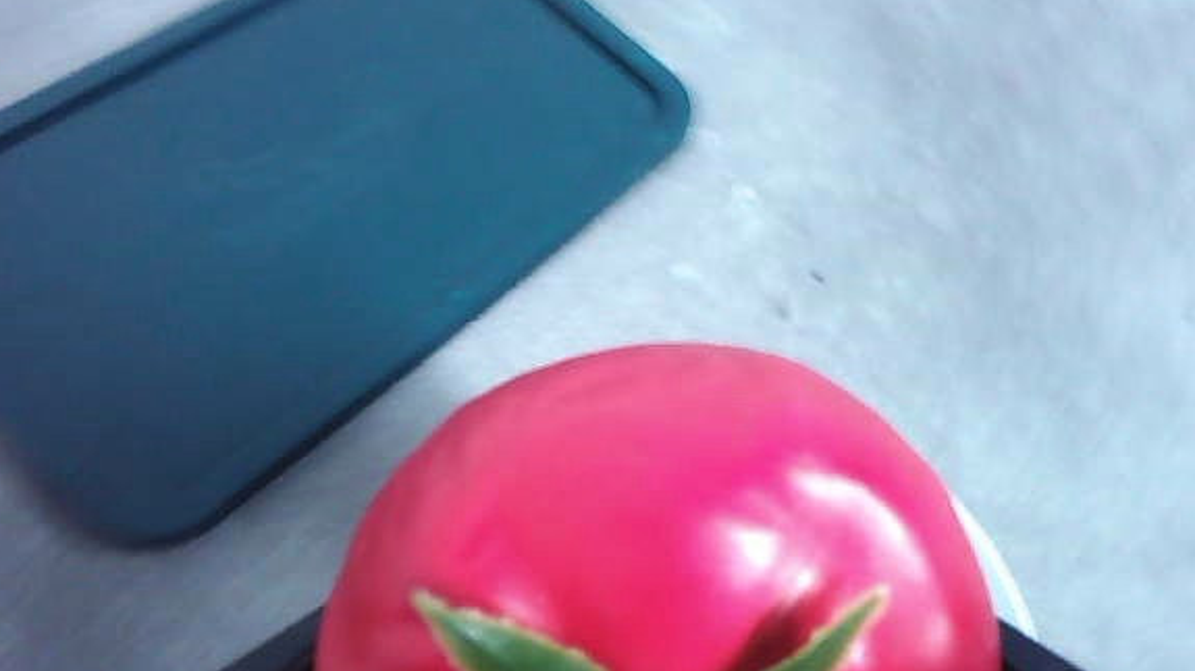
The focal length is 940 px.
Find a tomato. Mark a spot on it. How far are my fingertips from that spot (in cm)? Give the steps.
Where the fingertips would meet: at (655, 618), depth ≈ 12.3 cm
Tomato: at (670, 510), depth ≈ 8.9 cm
Ahead = object depth − fingertip depth = 8.9 − 12.3 = -3.4 cm
Right of the fingertips ≈ 0.1 cm
Down from the fingertips ≈ -1.8 cm
Straight-line distance = √(ahead² + right² + down²) = √((-3.4)² + 0.1² + (-1.8)²) = 3.8 cm
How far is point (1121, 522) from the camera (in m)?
0.344
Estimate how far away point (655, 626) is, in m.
0.087
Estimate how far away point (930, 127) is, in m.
0.414
